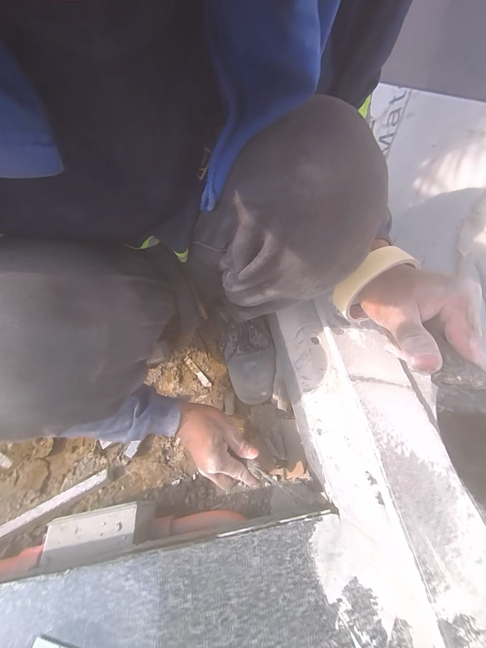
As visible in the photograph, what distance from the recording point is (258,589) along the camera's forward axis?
0.21m

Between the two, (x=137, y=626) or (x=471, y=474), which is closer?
(x=471, y=474)

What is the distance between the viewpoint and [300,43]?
0.302 feet

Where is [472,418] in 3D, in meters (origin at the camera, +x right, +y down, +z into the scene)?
(0.133, 0.055, 0.131)

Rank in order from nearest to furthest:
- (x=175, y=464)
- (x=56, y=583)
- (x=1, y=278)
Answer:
(x=1, y=278) → (x=56, y=583) → (x=175, y=464)

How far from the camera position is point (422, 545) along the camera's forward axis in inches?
8.26

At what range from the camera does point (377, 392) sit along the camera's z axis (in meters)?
0.29

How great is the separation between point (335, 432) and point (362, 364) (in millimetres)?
100

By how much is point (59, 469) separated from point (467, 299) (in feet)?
2.07

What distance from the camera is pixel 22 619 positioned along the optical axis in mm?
211

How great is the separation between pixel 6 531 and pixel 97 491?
12.5cm

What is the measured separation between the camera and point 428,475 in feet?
0.79

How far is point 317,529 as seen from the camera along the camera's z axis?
0.24 m

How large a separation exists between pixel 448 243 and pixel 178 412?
618 millimetres

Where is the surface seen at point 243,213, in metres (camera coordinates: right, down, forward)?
(0.000, -0.071, 0.144)

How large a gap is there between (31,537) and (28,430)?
1.327ft

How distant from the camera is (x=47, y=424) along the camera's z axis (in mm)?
140

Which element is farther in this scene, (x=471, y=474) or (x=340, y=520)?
(x=340, y=520)

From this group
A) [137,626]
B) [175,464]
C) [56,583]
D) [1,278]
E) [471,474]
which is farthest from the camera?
[175,464]

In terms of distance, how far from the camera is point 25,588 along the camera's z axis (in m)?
0.22

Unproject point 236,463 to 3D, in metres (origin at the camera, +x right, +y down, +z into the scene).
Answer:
(-0.009, 0.194, 0.315)

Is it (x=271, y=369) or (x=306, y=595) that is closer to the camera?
(x=306, y=595)

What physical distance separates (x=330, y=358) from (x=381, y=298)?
0.561ft
